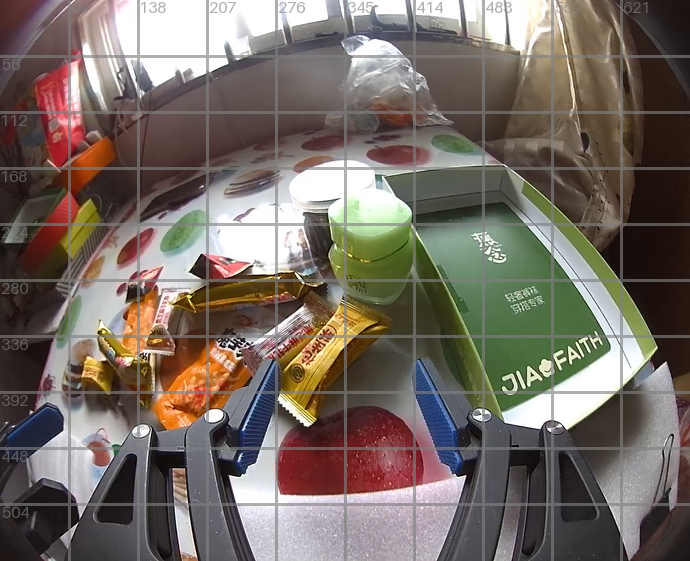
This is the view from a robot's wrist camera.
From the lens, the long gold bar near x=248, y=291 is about 19.3 centimetres away.
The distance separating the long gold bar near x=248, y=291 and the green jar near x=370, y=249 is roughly 10.1 centimetres.
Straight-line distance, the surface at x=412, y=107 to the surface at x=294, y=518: 53.7 centimetres.
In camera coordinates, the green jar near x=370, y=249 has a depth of 15.0 centimetres.
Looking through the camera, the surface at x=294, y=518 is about 10.3 centimetres away.
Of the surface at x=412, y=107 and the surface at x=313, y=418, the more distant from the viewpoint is the surface at x=412, y=107.
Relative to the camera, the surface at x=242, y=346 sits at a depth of 17.8 centimetres.
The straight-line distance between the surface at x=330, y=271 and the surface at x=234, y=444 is 16.6 centimetres.
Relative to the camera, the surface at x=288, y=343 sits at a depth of 16.1 centimetres.
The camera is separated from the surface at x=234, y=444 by 6.7 centimetres.
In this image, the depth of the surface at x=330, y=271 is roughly 21.8 centimetres.
